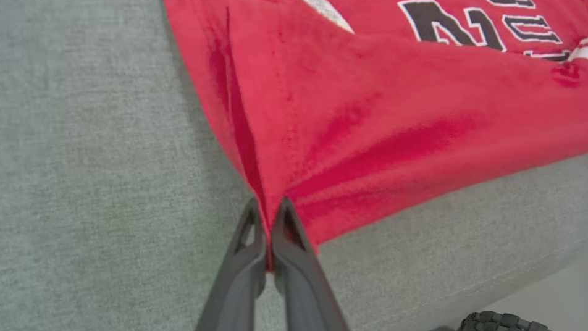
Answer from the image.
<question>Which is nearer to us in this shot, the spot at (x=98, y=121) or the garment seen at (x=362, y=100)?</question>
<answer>the spot at (x=98, y=121)</answer>
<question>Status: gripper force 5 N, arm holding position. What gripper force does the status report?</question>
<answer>5 N</answer>
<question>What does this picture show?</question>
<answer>A gripper is pinching the edge of a red garment with black and white markings, which lies on a grey cloth-like surface.</answer>
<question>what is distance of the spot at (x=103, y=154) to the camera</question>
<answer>12.6 cm</answer>
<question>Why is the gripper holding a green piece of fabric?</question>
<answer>The fabric is red, not green.</answer>
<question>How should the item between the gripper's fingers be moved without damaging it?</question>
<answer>Keep a firm grip on the edge and lift it slowly so the fabric doesn't snag or tear.</answer>
